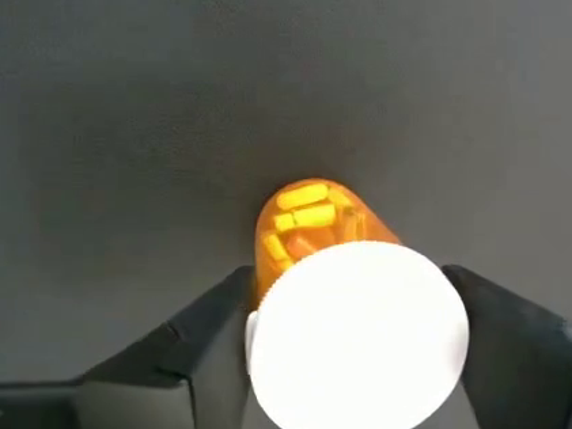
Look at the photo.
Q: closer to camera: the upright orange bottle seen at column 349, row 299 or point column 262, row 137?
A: The upright orange bottle seen at column 349, row 299 is nearer the lens.
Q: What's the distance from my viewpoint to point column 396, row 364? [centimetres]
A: 8.5 centimetres.
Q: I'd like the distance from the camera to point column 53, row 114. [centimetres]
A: I'd estimate 12.4 centimetres.
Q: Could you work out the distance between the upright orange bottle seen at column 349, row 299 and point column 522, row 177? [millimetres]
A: Roughly 104 millimetres.
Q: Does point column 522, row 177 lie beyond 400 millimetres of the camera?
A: No
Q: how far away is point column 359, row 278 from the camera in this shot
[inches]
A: Around 3.1 inches.
